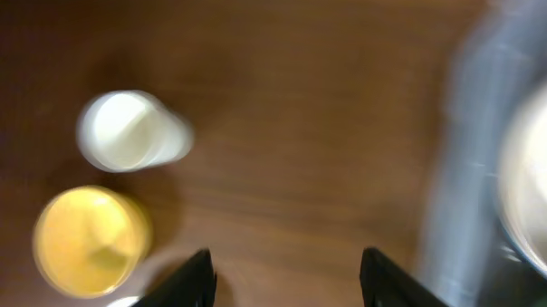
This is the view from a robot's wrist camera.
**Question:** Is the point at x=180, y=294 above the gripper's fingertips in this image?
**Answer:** No

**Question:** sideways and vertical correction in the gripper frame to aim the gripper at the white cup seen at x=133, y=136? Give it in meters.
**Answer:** Left by 0.181 m; down by 0.053 m

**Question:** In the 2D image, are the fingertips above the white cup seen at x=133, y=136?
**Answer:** No

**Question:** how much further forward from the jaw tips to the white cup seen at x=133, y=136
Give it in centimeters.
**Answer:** About 24.3 cm

